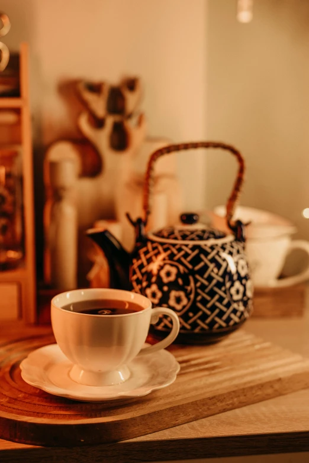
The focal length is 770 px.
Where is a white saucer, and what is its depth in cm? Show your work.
Position in the image: (61, 384)
Endpoints: (21, 374), (175, 377)
Span in the image = √((175 - 21)² + (377 - 374)²) = 154 px
Actual span ≈ 14.0 cm
Depth = focal length × actual span / span in the image = 770 × 14.0 / 154 = 70.0 cm
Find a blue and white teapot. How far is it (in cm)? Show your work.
Position in the image: (186, 264)
Endpoints: (149, 159), (218, 339)
Span in the image = √((218 - 149)² + (339 - 159)²) = 193 px
Actual span ≈ 19.3 cm
Depth = focal length × actual span / span in the image = 770 × 19.3 / 193 = 77.0 cm
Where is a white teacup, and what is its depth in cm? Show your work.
Position in the image: (106, 334)
Endpoints: (56, 338), (178, 330)
Span in the image = √((178 - 56)² + (338 - 330)²) = 122 px
Actual span ≈ 10.7 cm
Depth = focal length × actual span / span in the image = 770 × 10.7 / 122 = 67.5 cm
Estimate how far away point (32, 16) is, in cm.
96.8
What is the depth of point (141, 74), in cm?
100.3
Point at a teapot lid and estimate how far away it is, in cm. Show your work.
Position in the image: (189, 230)
Endpoints: (148, 234), (232, 237)
Span in the image = √((232 - 148)² + (237 - 234)²) = 84 px
Actual span ≈ 8.8 cm
Depth = focal length × actual span / span in the image = 770 × 8.8 / 84 = 80.7 cm
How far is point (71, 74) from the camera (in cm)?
98.4
